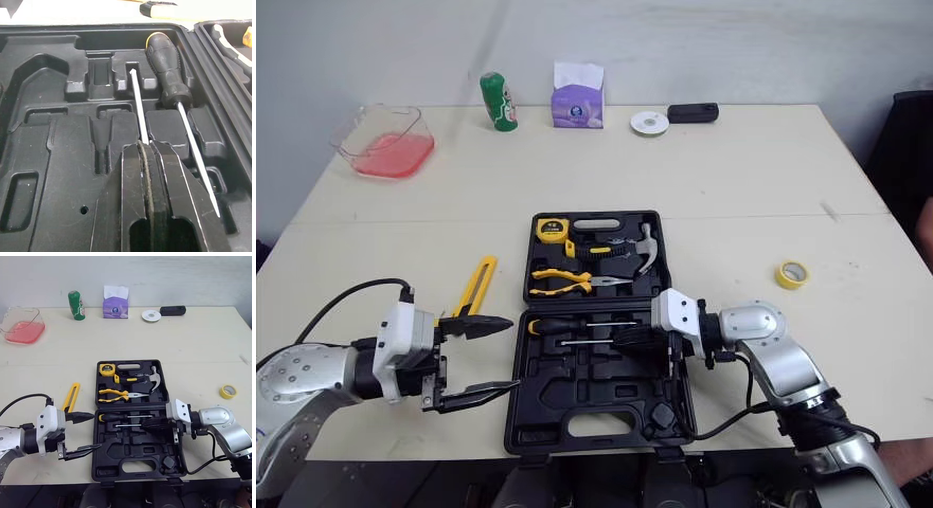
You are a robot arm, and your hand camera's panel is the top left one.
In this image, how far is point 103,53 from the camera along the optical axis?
7.64 inches

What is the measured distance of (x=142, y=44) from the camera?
7.68 inches

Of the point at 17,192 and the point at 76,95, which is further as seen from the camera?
the point at 76,95

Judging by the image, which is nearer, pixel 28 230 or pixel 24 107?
pixel 28 230

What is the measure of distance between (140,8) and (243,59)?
176 millimetres

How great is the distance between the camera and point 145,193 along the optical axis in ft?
0.21

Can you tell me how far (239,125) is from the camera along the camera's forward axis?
0.377 ft

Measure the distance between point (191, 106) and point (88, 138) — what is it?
0.237 feet

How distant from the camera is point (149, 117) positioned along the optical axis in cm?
12.8

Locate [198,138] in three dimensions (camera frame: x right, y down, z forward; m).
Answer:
(0.042, 0.008, 0.120)

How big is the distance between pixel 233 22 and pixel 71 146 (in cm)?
19.0

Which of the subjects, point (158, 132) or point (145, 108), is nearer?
point (158, 132)

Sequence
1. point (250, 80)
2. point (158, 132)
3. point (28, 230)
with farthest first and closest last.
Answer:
point (250, 80) → point (158, 132) → point (28, 230)

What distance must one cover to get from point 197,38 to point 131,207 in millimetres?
167

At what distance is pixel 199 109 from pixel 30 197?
111 millimetres

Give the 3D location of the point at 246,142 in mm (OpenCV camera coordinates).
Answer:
(64, 9, 107)

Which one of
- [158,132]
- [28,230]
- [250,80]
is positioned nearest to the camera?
[28,230]

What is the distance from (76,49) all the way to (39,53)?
0.100 feet

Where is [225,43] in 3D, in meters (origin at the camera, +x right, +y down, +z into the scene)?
(0.083, -0.068, 0.168)

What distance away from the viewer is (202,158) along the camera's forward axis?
11.4 cm

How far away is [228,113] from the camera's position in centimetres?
12.0

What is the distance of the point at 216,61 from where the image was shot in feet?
0.50

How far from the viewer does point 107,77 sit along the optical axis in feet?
0.55
